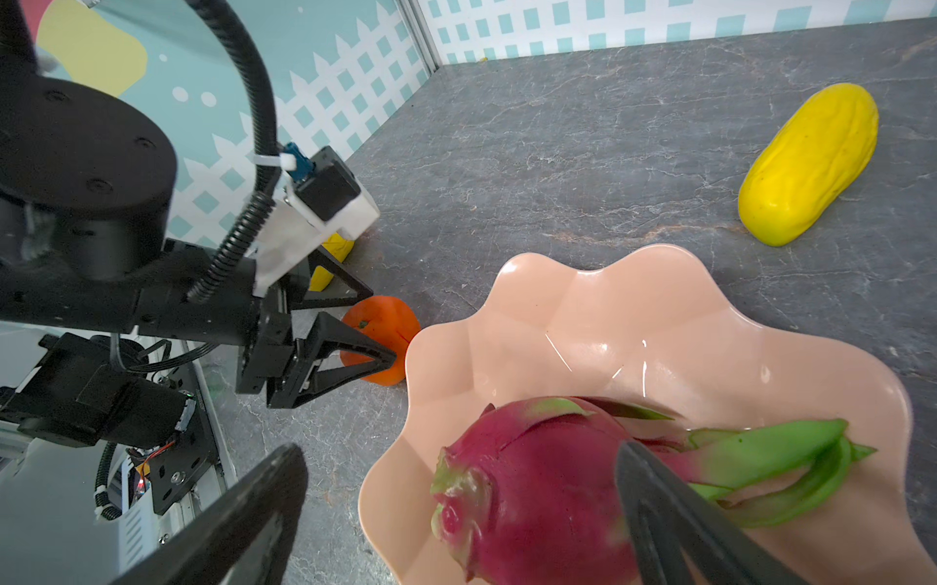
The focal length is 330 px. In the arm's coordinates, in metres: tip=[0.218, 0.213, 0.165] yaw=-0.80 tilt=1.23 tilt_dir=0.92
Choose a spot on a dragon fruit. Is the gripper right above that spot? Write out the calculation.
Dragon fruit: pixel (532, 486)
Where the gripper would land: (514, 504)
Gap right in the image ≈ 0.008 m
Gap up in the image ≈ 0.006 m
Image right, in the arm's axes = (cos(yaw), sin(yaw)) = (cos(-0.80), sin(-0.80)) = (0.697, -0.717)
Image up, in the arm's axes = (-sin(yaw), cos(yaw)) = (0.717, 0.697)
Move = gap right × image right + gap up × image up = 0.008 × (0.697, -0.717) + 0.006 × (0.717, 0.697) = (0.010, -0.002) m
New position = tip + move = (0.218, 0.213) + (0.010, -0.002) = (0.228, 0.211) m
Length of the move = √(0.010² + (-0.002)²) = 0.010 m
Lined up (within 0.02 m)? 0.010 < 0.02, so yes
